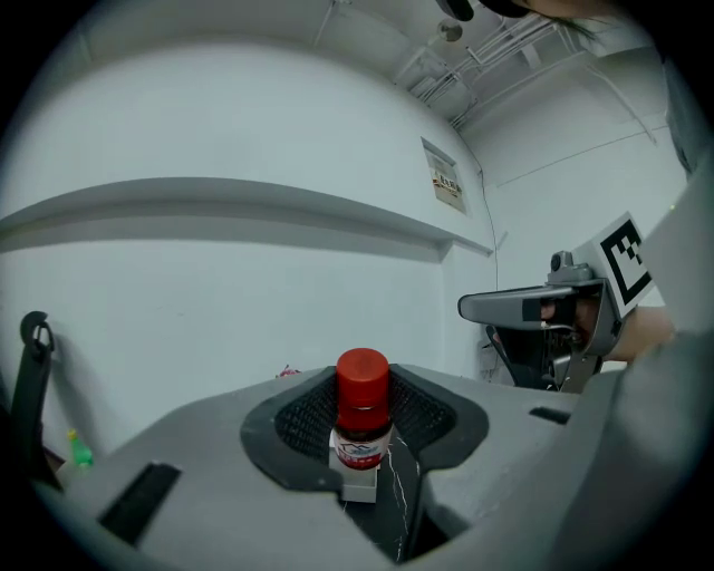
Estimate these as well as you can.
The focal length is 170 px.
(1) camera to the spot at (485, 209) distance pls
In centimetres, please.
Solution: 131.1
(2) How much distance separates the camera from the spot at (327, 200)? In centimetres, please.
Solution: 59.9
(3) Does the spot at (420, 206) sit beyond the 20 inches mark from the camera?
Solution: Yes.
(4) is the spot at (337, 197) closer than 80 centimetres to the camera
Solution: Yes.
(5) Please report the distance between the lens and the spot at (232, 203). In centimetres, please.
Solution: 53.1
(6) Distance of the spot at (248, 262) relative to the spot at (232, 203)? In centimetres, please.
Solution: 25.3
